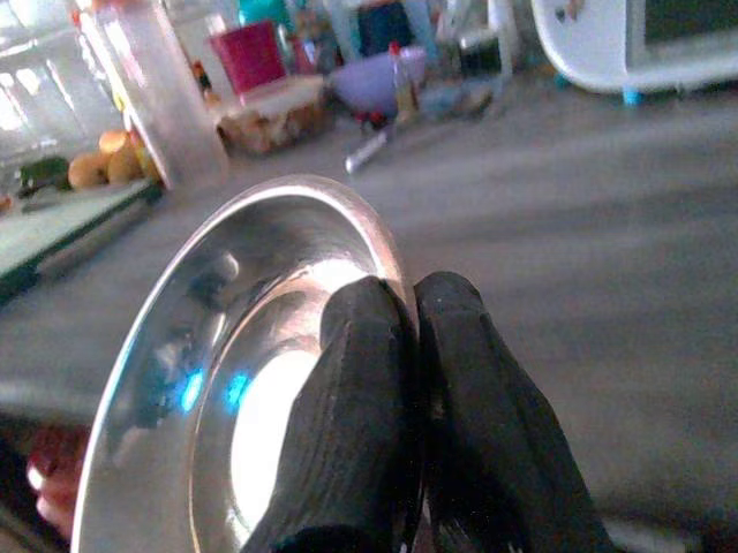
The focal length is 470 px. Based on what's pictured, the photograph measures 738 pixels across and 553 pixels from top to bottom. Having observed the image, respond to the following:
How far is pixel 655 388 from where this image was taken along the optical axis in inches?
5.73

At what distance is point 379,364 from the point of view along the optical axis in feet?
0.216

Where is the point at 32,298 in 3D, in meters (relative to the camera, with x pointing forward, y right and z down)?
(0.409, -0.295, 0.025)

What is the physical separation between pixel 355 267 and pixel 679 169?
0.219m

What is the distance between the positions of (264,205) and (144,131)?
43.3cm

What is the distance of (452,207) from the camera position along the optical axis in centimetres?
30.8

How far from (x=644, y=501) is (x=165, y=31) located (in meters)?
0.551

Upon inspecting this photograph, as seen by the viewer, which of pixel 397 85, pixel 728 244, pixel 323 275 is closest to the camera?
pixel 323 275

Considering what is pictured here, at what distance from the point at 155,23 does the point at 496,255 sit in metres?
0.436

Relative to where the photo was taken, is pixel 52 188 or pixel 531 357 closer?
pixel 531 357

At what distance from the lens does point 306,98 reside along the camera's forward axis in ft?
1.862

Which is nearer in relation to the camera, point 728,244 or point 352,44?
point 728,244

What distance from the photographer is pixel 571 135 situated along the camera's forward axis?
355 millimetres

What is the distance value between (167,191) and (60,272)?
18.8 centimetres

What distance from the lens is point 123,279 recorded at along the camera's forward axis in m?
0.383

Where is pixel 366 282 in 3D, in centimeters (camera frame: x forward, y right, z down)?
(9.1, 0.0, 0.2)

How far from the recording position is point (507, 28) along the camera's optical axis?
571 millimetres

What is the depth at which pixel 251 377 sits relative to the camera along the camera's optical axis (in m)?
0.174

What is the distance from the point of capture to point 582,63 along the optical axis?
398 mm

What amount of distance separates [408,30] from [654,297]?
615mm

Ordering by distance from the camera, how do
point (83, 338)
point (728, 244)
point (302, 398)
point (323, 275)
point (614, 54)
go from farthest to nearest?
point (614, 54) > point (83, 338) > point (728, 244) > point (323, 275) > point (302, 398)

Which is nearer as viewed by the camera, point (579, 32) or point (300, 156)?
point (579, 32)

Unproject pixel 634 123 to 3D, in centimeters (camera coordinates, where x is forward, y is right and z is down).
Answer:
(33.6, 19.4, -10.7)
